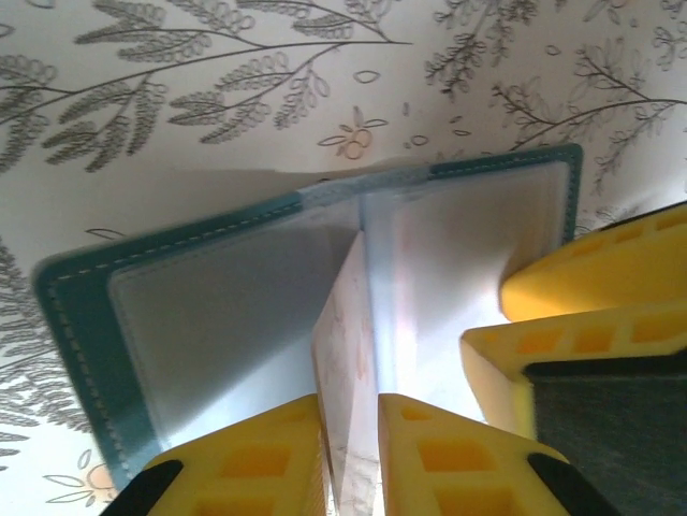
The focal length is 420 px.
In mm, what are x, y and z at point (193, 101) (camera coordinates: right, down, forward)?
(-35, -36, 96)

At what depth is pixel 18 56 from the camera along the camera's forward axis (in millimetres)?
82

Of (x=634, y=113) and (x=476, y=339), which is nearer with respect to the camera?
(x=476, y=339)

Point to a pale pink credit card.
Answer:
(347,333)

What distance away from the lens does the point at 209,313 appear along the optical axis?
0.115 metres

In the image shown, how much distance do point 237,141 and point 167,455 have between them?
7.0 centimetres

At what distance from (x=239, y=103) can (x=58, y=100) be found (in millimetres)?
37

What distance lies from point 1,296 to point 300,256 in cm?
7.1

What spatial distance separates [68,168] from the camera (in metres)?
0.091

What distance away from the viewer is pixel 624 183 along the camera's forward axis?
15.6 centimetres

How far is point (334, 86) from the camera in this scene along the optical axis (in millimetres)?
106

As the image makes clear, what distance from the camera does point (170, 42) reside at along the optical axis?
0.090 m

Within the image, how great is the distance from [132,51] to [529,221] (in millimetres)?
125

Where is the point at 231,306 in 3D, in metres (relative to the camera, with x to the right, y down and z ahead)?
(-0.032, 0.013, 0.117)

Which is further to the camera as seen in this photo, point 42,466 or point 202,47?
point 42,466

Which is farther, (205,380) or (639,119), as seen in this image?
(639,119)

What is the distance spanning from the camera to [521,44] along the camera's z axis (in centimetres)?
12.0

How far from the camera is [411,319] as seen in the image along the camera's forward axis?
0.442ft
